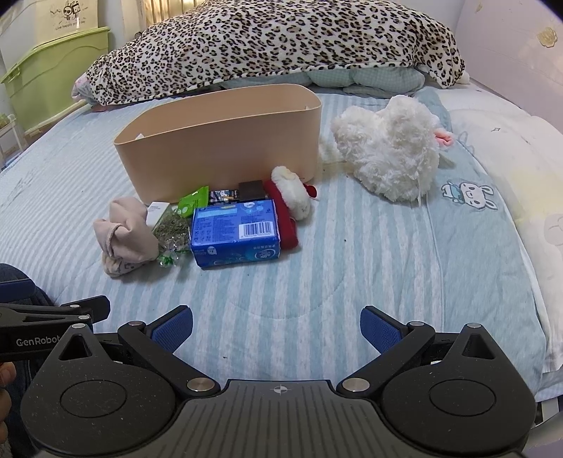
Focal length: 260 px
[INFO] distance camera to point (404, 222) (centimeters): 31.8
[INFO] viewer distance to point (501, 288) (centimeters): 23.4
[INFO] point (94, 272) camera range (centimeters): 28.6
[INFO] point (488, 210) camera depth (centimeters): 31.5
[INFO] range to point (431, 246) (centimeters): 28.6
[INFO] point-to-point distance point (431, 246)–point (215, 281) (centimeters): 25.8
[INFO] lens-to-point (215, 281) distance (centimeters): 27.6
[INFO] point (474, 252) z-depth (centimeters): 27.3
